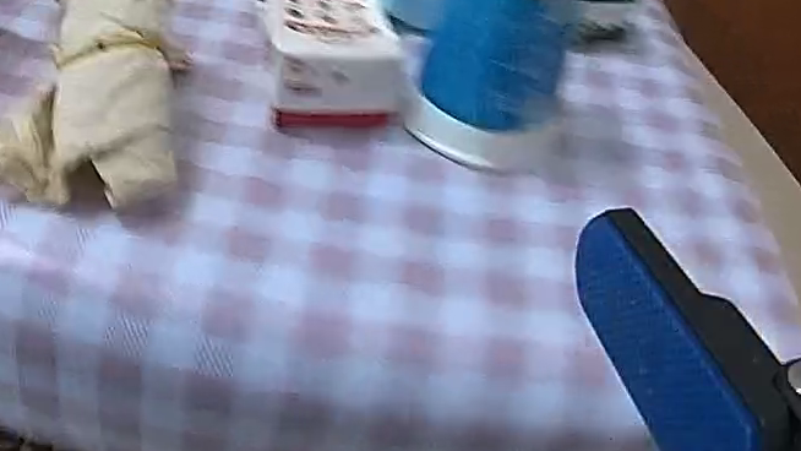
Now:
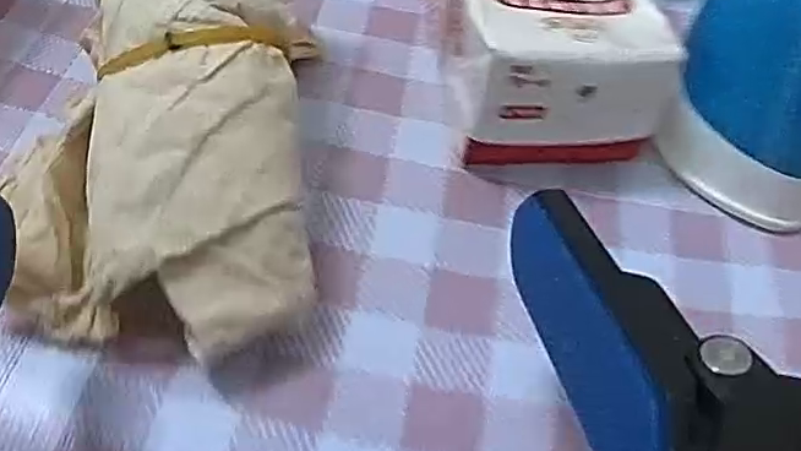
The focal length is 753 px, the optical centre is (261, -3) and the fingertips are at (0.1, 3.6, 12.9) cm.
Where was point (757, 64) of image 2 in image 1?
[454, 61]
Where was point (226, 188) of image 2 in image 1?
[128, 116]
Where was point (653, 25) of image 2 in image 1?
[388, 41]
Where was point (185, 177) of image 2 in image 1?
[106, 110]
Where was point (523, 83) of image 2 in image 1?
[300, 71]
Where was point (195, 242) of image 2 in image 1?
[111, 141]
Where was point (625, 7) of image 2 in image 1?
[373, 32]
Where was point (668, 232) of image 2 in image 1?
[404, 165]
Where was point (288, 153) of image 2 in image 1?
[162, 102]
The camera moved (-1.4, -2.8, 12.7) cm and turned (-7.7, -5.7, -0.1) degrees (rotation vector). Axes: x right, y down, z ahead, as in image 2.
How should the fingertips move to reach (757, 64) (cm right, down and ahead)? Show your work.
Same point in image 1: (454, 61)
Lens distortion: too large to triangulate
Estimated depth ≈ 14.5 cm
Right of the camera ≈ 11.4 cm
Down from the camera ≈ 1.5 cm
From the fingertips = (right, down, depth) - fingertips = (11.4, 1.5, 14.5) - (0.1, 3.6, 12.9) = (11.3, -2.1, 1.6) cm
If I closed now, would that point be between the fingertips? no
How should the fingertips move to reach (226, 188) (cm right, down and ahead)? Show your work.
Same point in image 1: (128, 116)
Lens distortion: small
Without the rotation = (128, 116) rotated by (7.7, 5.7, 0.1) degrees = (205, 13)
Disparity in y = 13 - 188 = -175 px
Pixels from centre = 13 - (-3) = 16 px
Depth = (focal length * move down - pixels from centre * move ahead) / disparity = (753 * (-2.8) - 16 * 12.7) / (-175) = (-2108.4 - 203.2) / (-175) = -2311.6 / (-175) = 13.2 cm
Right of the camera = (x - centre x) * depth / focal length = (226 - 261) * 13.2 / 753 = -0.6 cm
Down from the camera = (y - centre y) * depth / focal length = (188 - (-3)) * 13.2 / 753 = 3.3 cm
From the fingertips = (right, down, depth) - fingertips = (-0.6, 3.3, 13.2) - (0.1, 3.6, 12.9) = (-0.7, -0.3, 0.3) cm
If I closed now, would that point be between the fingertips? yes
